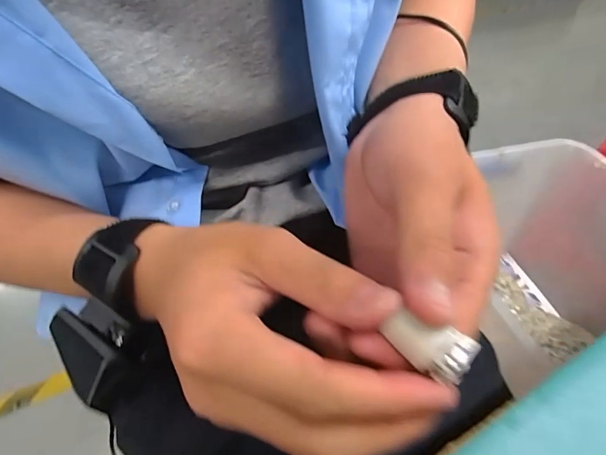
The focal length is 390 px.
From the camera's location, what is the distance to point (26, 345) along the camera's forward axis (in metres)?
0.915

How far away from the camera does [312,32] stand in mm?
195

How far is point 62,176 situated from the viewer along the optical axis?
23.8cm

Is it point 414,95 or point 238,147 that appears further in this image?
point 238,147

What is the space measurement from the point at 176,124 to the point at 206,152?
2.89 inches

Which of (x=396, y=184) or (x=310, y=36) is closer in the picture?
(x=396, y=184)

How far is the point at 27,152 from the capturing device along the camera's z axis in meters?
0.222

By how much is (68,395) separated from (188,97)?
1.096 meters

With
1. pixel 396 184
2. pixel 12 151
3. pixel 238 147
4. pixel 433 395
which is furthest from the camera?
pixel 238 147

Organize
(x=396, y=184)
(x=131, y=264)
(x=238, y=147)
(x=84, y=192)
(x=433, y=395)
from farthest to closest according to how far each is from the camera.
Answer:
1. (x=238, y=147)
2. (x=84, y=192)
3. (x=131, y=264)
4. (x=396, y=184)
5. (x=433, y=395)

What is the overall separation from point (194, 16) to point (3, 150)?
0.421 feet

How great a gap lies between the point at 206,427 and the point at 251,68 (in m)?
0.228

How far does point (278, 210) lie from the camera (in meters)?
0.288

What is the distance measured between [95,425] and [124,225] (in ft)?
3.495

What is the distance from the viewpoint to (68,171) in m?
0.239

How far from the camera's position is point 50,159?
0.231 metres

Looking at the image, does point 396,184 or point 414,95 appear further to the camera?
point 414,95

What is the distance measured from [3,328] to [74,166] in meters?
0.909

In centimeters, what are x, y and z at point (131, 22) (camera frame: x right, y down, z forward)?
(-8.3, -9.9, 18.8)

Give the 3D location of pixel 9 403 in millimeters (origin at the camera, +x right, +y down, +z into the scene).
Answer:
(-604, 362, 803)

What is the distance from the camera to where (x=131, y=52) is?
0.628 feet

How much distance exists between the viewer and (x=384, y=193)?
0.164 m

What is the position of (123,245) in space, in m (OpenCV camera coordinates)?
(-0.090, 0.009, 0.196)
